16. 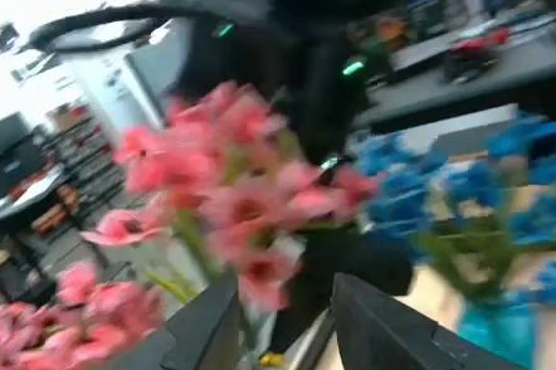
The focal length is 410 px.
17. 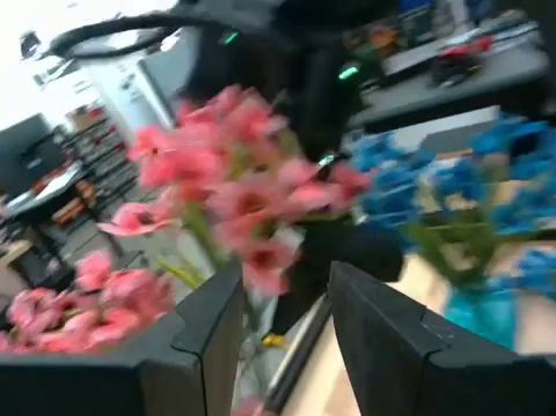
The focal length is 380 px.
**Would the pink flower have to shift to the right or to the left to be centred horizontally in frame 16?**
right

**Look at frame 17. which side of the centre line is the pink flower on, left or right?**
left

